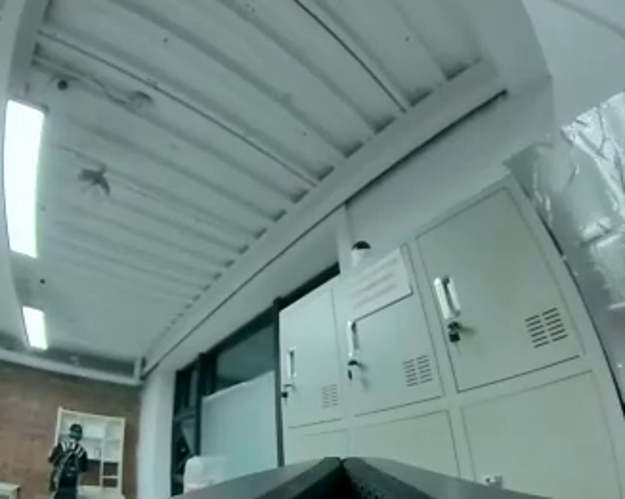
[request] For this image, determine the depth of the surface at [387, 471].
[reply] about 0.08 m
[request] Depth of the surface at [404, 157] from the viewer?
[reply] about 1.63 m
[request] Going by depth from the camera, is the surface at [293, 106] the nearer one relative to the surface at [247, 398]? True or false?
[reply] true
